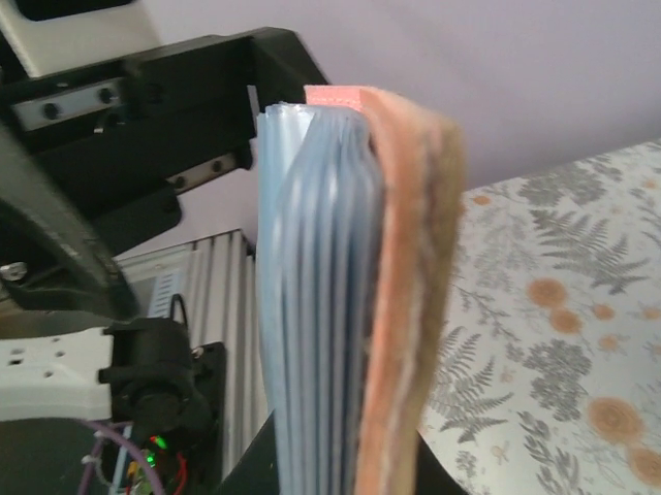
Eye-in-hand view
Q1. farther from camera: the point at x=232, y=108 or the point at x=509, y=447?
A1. point at x=509, y=447

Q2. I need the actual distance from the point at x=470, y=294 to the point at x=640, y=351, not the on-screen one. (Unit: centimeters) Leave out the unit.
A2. 17.0

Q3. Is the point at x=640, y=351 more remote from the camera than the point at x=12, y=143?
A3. yes

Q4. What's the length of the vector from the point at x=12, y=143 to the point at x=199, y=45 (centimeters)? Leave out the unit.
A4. 8.1

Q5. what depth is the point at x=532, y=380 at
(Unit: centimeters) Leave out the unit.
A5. 42.2

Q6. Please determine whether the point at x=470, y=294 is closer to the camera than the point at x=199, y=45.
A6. no

